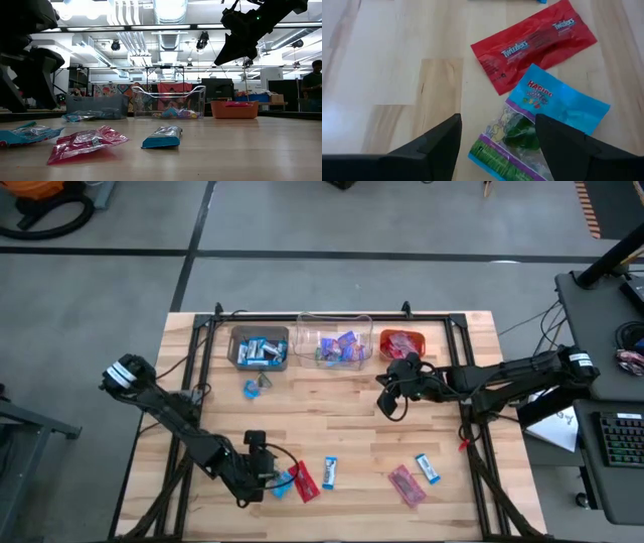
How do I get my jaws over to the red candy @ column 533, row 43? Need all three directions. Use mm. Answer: right by 36, up by 47, forward by 63
